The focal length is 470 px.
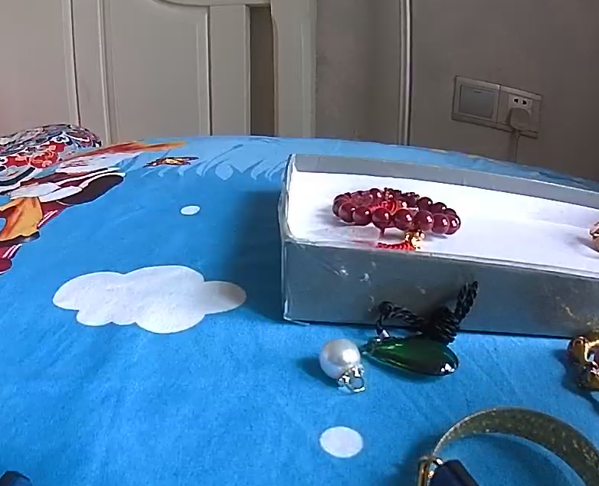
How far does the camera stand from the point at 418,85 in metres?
0.863

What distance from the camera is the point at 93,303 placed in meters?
0.194

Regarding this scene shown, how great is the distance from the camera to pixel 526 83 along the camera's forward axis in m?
0.811

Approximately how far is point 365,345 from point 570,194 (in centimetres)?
26.8

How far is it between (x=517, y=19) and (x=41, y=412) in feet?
3.151

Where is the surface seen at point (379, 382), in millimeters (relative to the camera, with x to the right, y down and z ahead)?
(28, 46, 155)

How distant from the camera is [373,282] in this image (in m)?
0.177

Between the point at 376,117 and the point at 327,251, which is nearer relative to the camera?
the point at 327,251

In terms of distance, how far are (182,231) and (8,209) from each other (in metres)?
0.165

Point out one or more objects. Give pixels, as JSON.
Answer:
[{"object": "gold bangle", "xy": [539, 476]}]

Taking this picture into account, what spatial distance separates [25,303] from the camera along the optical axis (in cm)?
19.3

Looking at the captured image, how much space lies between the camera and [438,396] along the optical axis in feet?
0.489

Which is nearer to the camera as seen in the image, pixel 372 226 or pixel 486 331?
pixel 486 331

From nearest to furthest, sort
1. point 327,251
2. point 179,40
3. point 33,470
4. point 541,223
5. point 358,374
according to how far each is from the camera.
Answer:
point 33,470
point 358,374
point 327,251
point 541,223
point 179,40

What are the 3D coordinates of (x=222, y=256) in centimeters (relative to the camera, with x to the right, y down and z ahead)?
(-4.0, 0.7, 24.3)

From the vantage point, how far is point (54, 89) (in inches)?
37.83

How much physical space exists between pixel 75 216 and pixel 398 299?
0.772ft

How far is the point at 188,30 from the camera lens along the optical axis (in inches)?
34.03
